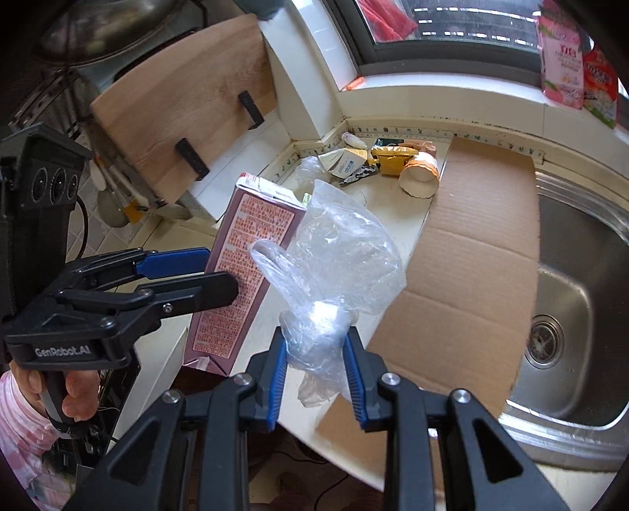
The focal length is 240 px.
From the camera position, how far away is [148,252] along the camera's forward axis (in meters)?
0.145

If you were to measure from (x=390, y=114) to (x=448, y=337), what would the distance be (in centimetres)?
44.9

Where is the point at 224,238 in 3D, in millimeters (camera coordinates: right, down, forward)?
(-46, -16, 117)

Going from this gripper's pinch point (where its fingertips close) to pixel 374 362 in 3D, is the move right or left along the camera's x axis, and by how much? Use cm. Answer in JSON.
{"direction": "right", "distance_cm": 2.2}

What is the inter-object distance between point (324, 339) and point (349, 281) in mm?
30

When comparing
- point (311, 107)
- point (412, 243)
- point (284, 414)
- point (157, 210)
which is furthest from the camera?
point (157, 210)

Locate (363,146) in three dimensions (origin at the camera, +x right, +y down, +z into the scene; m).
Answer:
(0.100, -0.253, 0.441)

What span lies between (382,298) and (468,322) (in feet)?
0.530

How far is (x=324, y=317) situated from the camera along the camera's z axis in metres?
0.115

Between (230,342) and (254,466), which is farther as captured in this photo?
(254,466)

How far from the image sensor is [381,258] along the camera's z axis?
111 millimetres

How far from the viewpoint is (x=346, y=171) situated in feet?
1.230

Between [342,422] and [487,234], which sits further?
[487,234]

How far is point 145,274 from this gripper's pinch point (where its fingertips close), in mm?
125

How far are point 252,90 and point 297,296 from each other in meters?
0.418

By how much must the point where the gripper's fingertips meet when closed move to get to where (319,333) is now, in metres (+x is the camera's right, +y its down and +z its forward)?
(0.001, -0.007, -0.019)

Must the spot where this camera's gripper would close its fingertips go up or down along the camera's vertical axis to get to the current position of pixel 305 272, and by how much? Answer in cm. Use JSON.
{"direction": "up", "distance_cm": 3.5}

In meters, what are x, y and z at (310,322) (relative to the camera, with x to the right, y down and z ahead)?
(-0.002, 0.025, 0.114)

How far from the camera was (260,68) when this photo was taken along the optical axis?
318mm

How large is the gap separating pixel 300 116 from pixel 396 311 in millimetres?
428

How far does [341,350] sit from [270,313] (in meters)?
0.226

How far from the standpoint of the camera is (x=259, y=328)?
32.0cm

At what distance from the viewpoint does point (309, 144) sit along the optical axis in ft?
1.582

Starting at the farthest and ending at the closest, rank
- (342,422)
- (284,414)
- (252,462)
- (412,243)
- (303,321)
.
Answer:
(252,462) → (412,243) → (284,414) → (342,422) → (303,321)

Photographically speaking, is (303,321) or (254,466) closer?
(303,321)

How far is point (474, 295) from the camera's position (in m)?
0.219

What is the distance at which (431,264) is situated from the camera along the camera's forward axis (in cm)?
26.0
